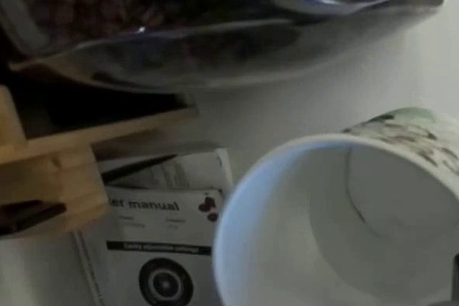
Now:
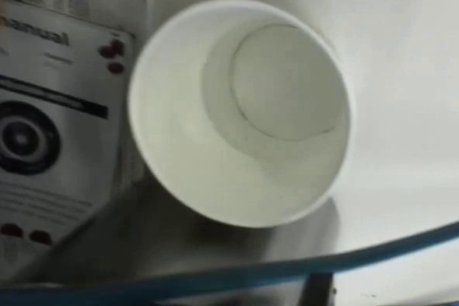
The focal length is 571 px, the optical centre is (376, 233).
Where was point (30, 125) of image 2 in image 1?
[169, 273]
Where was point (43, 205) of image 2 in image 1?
out of view
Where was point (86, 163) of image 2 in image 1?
[211, 292]
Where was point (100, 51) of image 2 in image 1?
[200, 207]
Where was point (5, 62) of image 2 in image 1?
[144, 232]
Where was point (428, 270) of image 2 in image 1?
out of view
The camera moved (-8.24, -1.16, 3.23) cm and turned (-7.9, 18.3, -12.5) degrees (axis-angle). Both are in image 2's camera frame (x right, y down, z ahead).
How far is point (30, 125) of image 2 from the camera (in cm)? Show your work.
In image 1: (169, 273)
Lens distortion: small
With the camera's turn undone = (169, 273) rotated by (7.9, -18.3, 12.5) degrees = (-70, 116)
Shift in x = -70 − 30 = -100 px
Pixels from centre = -70 − 376 = -446 px
Depth = (focal length × move right − pixels from centre × move ahead) / shift = (571 × (-8.24) − (-446) × 3.23) / (-100) = (-4705.04 − (-1440.58)) / (-100) = -3264.46 / (-100) = 32.6 cm
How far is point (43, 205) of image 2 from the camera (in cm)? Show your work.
In image 1: out of view, so can't triangulate
Depth by eye ≈ 34.6 cm
